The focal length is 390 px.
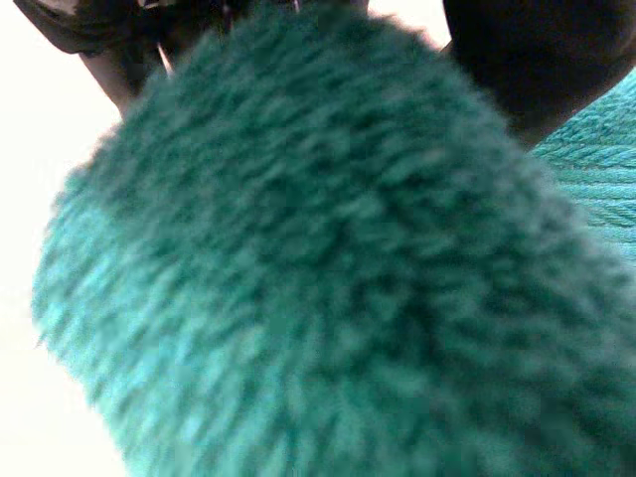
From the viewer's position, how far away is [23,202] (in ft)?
1.527

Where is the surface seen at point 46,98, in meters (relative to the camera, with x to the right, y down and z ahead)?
(-0.340, -0.179, 0.482)

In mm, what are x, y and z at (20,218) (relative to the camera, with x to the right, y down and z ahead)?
(-359, -29, 464)

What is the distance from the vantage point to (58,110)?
1.596ft

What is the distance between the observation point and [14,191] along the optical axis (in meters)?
0.462

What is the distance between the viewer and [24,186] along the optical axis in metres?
0.466

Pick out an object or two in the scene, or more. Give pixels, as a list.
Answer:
- teal cloth (328, 278)

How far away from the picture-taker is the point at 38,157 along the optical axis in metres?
0.475

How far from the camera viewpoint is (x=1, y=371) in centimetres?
44.9

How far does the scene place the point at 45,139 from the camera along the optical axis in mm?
479

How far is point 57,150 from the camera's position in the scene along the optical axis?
0.484 meters
